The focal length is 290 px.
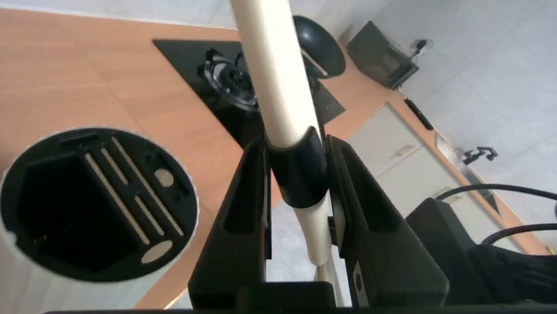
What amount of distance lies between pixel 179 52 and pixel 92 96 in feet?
0.99

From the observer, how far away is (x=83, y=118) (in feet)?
1.51

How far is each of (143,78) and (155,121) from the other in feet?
0.39

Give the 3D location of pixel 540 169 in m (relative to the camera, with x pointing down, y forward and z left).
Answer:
(0.065, 1.444, -1.332)

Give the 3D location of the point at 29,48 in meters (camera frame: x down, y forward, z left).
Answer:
(-0.181, 0.470, 0.415)

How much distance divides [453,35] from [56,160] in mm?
1710

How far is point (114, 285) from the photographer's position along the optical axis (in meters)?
0.19

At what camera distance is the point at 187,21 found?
0.86 meters

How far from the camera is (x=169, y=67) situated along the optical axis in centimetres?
68.2

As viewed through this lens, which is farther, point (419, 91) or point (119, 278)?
point (419, 91)

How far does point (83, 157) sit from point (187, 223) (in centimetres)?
9.7

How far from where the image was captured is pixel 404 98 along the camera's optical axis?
1.58m

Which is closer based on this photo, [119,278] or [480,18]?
[119,278]

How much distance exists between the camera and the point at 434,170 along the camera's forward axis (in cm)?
142.8

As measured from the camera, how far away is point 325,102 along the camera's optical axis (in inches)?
39.27

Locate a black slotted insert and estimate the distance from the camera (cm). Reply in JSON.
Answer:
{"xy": [92, 205], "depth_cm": 21.4}

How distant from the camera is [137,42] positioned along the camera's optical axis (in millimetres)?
662

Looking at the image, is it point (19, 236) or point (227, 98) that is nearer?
point (19, 236)
